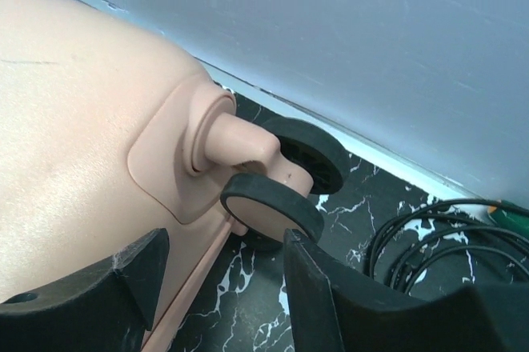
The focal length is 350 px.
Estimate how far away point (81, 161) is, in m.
0.138
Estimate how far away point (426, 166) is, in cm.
36.8
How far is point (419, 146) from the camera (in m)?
0.363
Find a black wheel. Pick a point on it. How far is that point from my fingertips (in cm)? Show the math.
Where the fingertips would meet: at (220, 235), depth ≈ 14.9 cm
Black wheel: at (310, 147), depth ≈ 16.4 cm
Ahead = object depth - fingertip depth = 16.4 - 14.9 = 1.5 cm
Right of the fingertips ≈ 4.1 cm
Down from the fingertips ≈ -4.0 cm
Total distance = √(ahead² + right² + down²) = √(1.5² + 4.1² + (-4.0)²) = 5.9 cm
